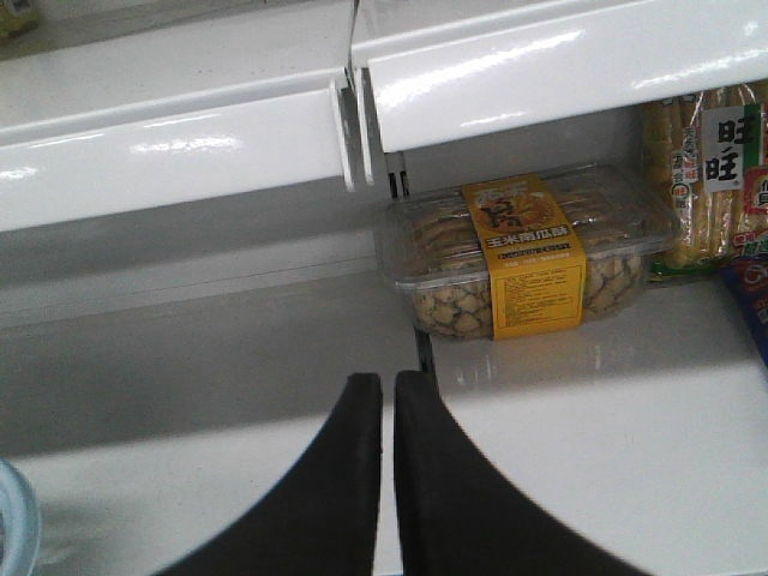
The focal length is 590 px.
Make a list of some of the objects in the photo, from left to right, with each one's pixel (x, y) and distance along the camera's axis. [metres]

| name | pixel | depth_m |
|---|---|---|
| light blue round object | [19, 510] | 0.287 |
| clear plastic cookie container | [429, 247] | 0.501 |
| dark blue snack bag | [747, 280] | 0.488 |

